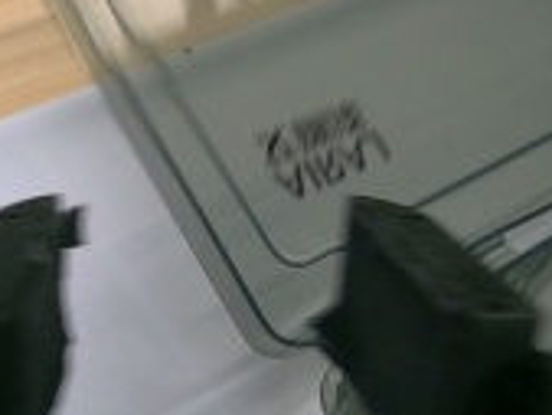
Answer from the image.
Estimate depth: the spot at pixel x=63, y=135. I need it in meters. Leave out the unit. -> 0.191
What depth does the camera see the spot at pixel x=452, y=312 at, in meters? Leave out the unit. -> 0.073
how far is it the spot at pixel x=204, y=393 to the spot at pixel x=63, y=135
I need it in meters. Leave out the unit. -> 0.085
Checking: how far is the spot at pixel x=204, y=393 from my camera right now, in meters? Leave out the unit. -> 0.148
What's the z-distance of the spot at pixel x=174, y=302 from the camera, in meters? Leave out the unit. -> 0.162
